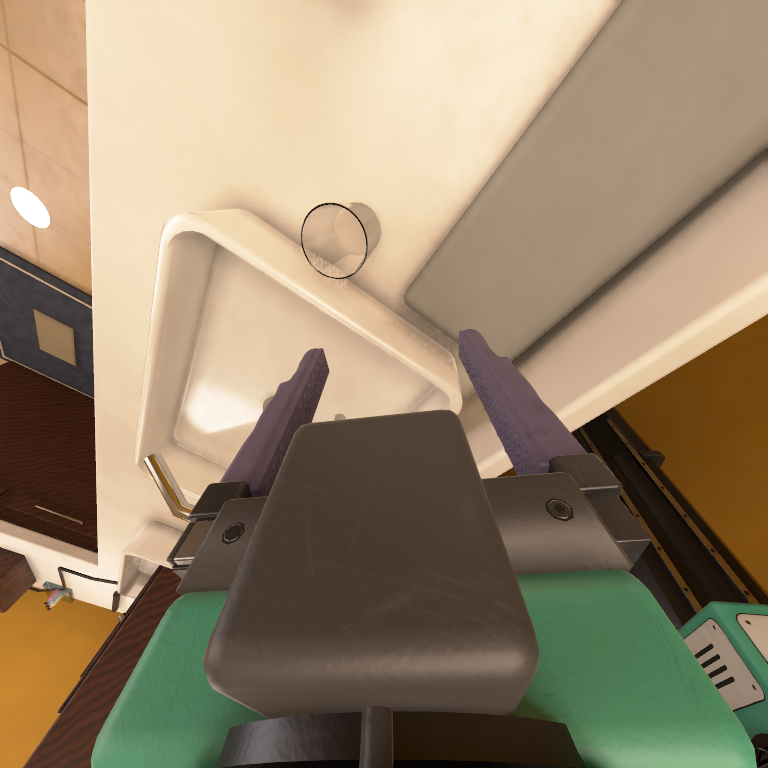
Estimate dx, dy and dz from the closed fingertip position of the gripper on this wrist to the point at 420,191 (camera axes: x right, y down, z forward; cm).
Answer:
(4.5, -24.3, 20.6)

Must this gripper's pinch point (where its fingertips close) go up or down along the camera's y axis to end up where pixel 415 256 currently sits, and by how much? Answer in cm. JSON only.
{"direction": "up", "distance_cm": 17.6}

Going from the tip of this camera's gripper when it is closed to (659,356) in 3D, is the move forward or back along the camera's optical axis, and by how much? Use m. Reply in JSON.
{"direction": "forward", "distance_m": 0.119}

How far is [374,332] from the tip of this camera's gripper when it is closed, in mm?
215

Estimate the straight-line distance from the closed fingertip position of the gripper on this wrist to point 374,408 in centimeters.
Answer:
42.1

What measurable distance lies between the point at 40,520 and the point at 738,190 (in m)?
2.791

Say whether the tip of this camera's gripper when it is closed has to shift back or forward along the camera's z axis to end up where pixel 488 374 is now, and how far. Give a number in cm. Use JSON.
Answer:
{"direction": "back", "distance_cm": 5.1}

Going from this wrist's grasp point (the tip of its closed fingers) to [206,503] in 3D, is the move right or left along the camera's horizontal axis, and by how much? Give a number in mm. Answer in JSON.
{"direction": "left", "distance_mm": 53}

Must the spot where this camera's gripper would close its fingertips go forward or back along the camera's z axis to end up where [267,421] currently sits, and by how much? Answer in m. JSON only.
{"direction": "back", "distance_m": 0.059}

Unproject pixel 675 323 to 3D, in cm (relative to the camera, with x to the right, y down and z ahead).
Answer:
(30.0, -6.2, 28.3)

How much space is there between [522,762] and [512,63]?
489 millimetres

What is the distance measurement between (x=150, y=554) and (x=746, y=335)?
87.42 inches

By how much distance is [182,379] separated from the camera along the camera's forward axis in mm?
587

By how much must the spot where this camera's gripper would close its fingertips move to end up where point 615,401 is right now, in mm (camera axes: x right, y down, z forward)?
(267, 40, 155)

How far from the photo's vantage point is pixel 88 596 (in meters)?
1.923

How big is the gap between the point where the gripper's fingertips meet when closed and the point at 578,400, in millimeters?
288

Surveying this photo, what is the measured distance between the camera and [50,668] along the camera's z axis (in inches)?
78.68

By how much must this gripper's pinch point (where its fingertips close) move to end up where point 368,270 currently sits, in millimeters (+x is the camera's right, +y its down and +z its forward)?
(-29, -163, 274)

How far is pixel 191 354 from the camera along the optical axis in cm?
55.6

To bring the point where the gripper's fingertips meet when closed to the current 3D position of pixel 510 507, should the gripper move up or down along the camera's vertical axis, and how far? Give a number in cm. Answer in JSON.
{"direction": "down", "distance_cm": 4.5}
